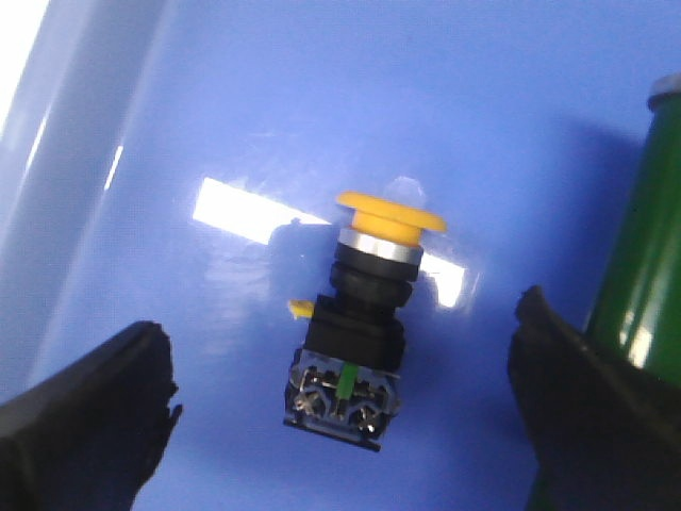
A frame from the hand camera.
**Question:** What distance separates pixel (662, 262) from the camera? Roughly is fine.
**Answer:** 5 in

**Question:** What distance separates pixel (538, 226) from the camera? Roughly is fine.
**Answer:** 8 in

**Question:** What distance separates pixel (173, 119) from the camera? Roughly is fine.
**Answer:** 8 in

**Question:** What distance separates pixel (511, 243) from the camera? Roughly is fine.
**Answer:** 8 in

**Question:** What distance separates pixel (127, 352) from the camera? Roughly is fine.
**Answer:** 4 in

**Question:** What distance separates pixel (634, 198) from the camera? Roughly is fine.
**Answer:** 6 in

